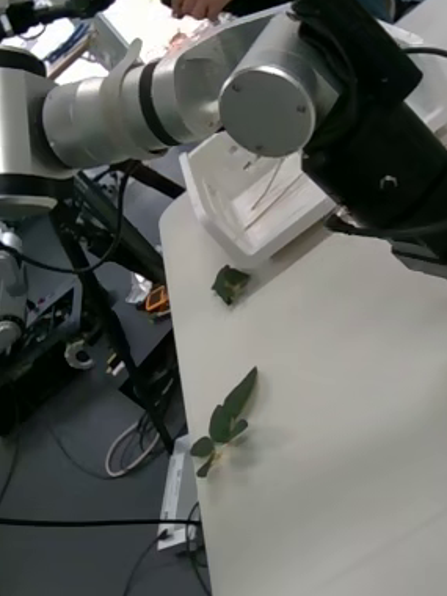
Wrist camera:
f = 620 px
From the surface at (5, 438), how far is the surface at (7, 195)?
roughly 244.7 centimeters
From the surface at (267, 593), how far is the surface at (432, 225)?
roughly 34.6 centimeters
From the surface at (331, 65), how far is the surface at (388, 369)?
roughly 32.0 centimeters
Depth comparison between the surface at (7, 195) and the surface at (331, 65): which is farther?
the surface at (7, 195)
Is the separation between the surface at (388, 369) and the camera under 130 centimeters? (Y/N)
Y
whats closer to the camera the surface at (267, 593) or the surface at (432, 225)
the surface at (432, 225)
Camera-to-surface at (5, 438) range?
roughly 275.7 centimeters
